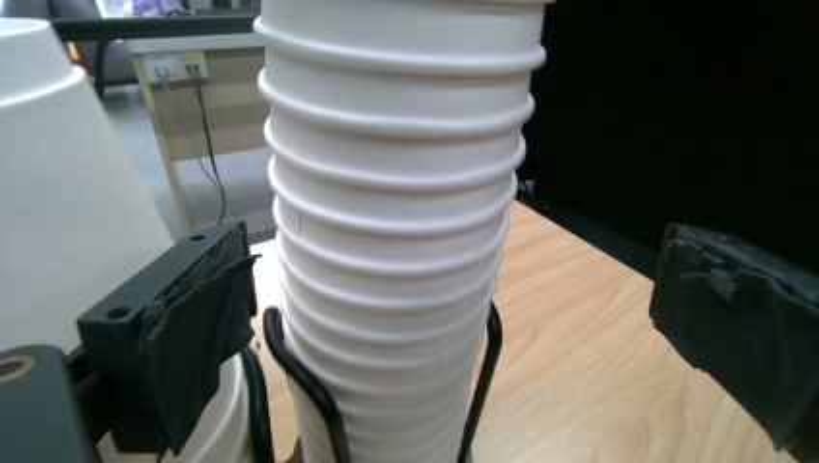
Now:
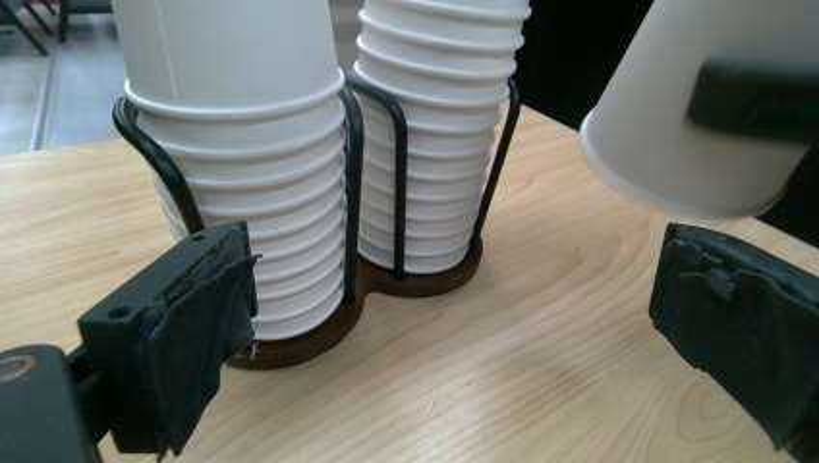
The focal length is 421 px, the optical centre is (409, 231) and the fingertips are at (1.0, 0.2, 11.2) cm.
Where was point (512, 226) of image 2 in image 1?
[513, 415]
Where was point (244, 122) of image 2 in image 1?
out of view
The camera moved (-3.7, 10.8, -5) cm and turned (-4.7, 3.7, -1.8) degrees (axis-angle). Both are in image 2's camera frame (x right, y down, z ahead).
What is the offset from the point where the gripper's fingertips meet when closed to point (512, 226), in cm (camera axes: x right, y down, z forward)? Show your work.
Match in image 1: (513, 415)
Lens distortion: small
Corrected for the turn = (513, 415) rotated by (4.7, -3.7, 1.8) degrees = (477, 376)
Disparity in y = 376 - 226 = 150 px
Pixels from centre = 376 - 231 = 145 px
Depth = (focal length × move down - pixels from centre × move ahead) / disparity = (421 × 10.8 - 145 × (-5)) / 150 = (4546.8 - (-725)) / 150 = 5271.8 / 150 = 35.1 cm
Right of the camera = (x - centre x) × depth / focal length = (512 - 409) × 35.1 / 421 = 8.6 cm
Down from the camera = (y - centre y) × depth / focal length = (226 - 231) × 35.1 / 421 = -0.4 cm
From the fingertips = (right, down, depth) - fingertips = (8.6, -0.4, 35.1) - (1.0, 0.2, 11.2) = (7.6, -0.6, 23.9) cm
Would the fingertips close on that exact spot? no
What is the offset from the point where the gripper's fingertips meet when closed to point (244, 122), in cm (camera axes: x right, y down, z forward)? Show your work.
Match in image 1: out of view, so can't triangulate
Depth ≈ 15.1 cm
Right of the camera = (x - centre x) × depth / focal length = (244 - 409) × 15.1 / 421 = -5.9 cm
Down from the camera = (y - centre y) × depth / focal length = (122 - 231) × 15.1 / 421 = -3.9 cm
From the fingertips = (right, down, depth) - fingertips = (-5.9, -3.9, 15.1) - (1.0, 0.2, 11.2) = (-6.9, -4.1, 3.9) cm
Would the fingertips close on that exact spot? no
